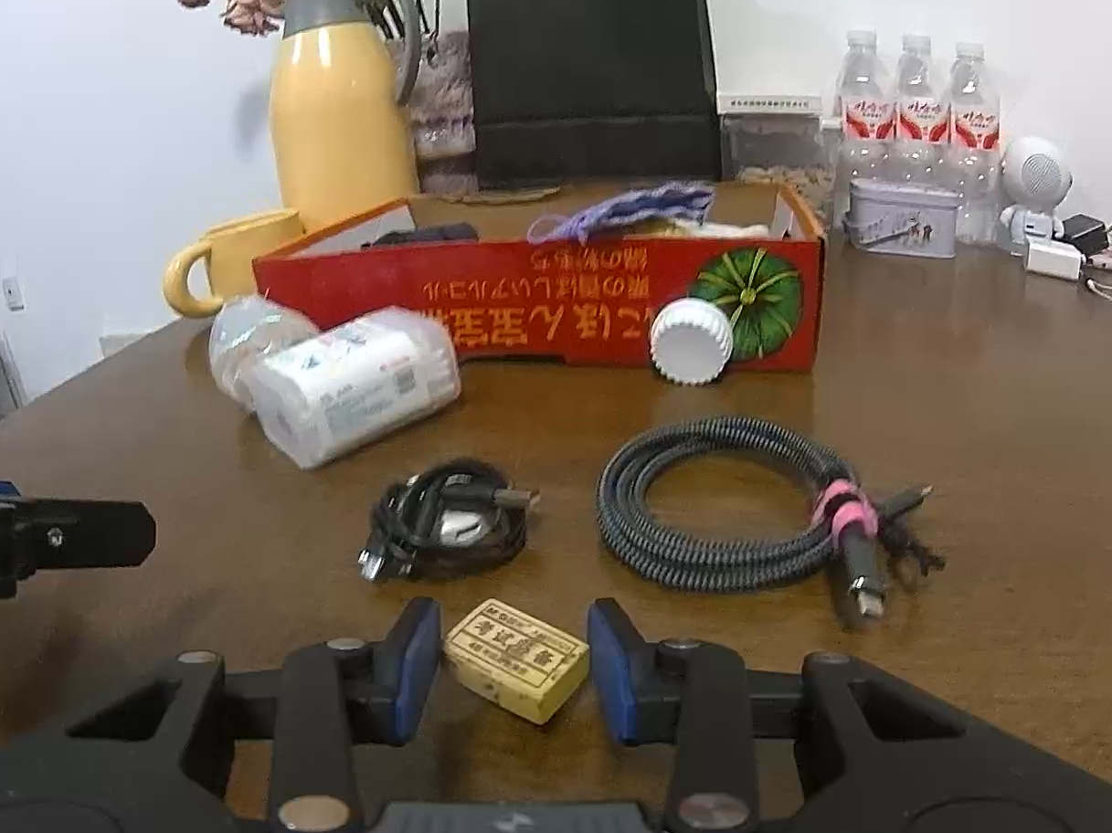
- Reading the picture like a line of English text, which of the white cap at (690, 340) or the small yellow eraser block at (516, 659) would you reach last?
- The white cap.
- If the photo were flipped upside down, which of the white cap at (690, 340) or the small yellow eraser block at (516, 659) would end up nearer the bottom edge?
- The white cap.
- At a constant speed, which of the small yellow eraser block at (516, 659) or the white cap at (690, 340) would the camera reach later if heading straight for it?
- The white cap.
- If the small yellow eraser block at (516, 659) were nudged slightly to the right in the image, would the gap between it and the white cap at (690, 340) in the photo shrink?
- Yes.
- Tearing strips off a print of this image starting at its bottom, which of the white cap at (690, 340) or the small yellow eraser block at (516, 659) is torn away first?
- The small yellow eraser block.
